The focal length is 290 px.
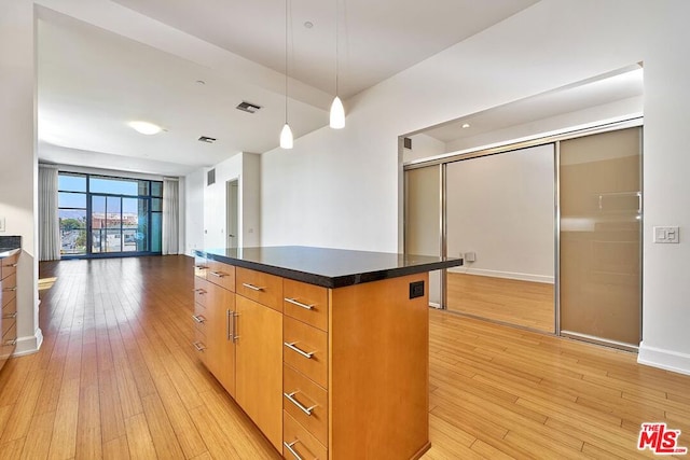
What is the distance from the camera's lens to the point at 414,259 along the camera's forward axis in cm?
163

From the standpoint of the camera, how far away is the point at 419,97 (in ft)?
12.1

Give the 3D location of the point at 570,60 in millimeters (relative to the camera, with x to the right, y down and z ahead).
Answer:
(1963, -1471, 2549)

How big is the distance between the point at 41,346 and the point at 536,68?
17.0 ft

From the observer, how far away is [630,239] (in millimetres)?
2564

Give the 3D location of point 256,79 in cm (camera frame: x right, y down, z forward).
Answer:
(-112, -191, 371)

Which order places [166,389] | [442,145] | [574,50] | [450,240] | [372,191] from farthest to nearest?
[442,145] → [450,240] → [372,191] → [574,50] → [166,389]

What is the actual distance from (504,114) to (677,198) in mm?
3349

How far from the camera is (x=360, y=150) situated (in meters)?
4.49

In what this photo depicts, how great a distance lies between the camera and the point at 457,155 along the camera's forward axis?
3619 millimetres

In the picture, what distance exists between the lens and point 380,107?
165 inches

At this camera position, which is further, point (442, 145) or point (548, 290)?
point (442, 145)

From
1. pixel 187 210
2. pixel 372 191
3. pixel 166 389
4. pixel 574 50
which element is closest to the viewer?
pixel 166 389

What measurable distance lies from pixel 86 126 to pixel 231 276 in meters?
5.77

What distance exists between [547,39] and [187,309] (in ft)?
16.0

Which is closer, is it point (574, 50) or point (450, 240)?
point (574, 50)

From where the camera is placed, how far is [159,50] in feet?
9.86

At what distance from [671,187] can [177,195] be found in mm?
12139

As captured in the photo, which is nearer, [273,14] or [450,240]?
[273,14]

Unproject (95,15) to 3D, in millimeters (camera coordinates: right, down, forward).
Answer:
(-2256, -1939, 2650)

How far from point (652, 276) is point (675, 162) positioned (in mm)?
864

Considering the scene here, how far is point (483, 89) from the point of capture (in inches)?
122

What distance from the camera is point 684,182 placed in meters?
2.12
